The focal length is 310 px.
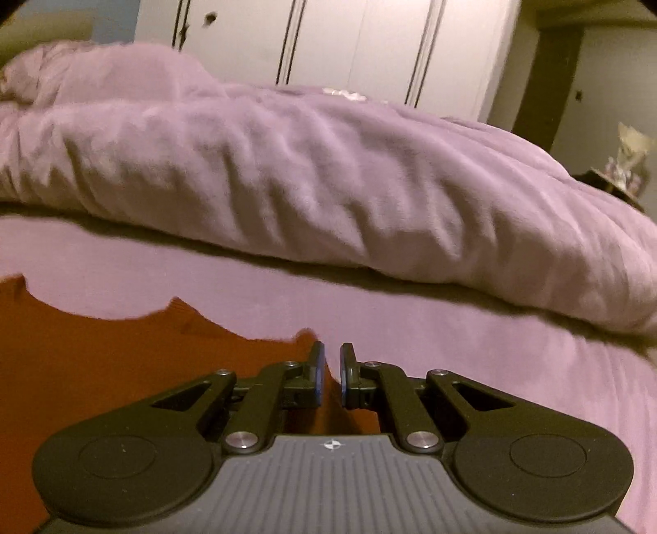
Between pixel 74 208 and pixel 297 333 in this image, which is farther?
pixel 74 208

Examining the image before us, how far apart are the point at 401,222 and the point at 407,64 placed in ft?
5.82

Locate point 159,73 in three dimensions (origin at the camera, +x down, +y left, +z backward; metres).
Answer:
(-0.419, 0.358, -0.452)

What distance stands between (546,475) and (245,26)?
2.16 m

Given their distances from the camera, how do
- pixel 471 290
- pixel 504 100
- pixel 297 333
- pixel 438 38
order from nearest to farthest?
pixel 297 333 < pixel 471 290 < pixel 438 38 < pixel 504 100

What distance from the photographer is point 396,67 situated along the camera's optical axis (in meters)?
1.50

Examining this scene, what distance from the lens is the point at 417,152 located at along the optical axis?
0.823ft

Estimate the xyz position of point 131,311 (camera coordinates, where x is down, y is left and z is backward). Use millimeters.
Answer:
(27, 158, -201)

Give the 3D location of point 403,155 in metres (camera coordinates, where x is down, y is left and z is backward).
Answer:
(-0.108, -0.063, -0.254)

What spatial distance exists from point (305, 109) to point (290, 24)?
174.6 cm

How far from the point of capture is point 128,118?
0.811 feet

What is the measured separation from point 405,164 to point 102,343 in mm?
278

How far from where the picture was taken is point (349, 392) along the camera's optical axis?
9.3 cm

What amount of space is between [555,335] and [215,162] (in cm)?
37.5

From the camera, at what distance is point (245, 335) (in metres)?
0.21

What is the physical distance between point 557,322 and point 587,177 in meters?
2.06

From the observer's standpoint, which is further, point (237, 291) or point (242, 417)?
point (237, 291)

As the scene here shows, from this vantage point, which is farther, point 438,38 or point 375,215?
point 438,38

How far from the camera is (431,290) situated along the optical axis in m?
0.29

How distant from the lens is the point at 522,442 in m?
0.05

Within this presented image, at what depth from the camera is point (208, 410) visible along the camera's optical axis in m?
0.07

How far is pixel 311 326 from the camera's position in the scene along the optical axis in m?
0.23

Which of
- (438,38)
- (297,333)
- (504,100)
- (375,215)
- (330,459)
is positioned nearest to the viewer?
(330,459)
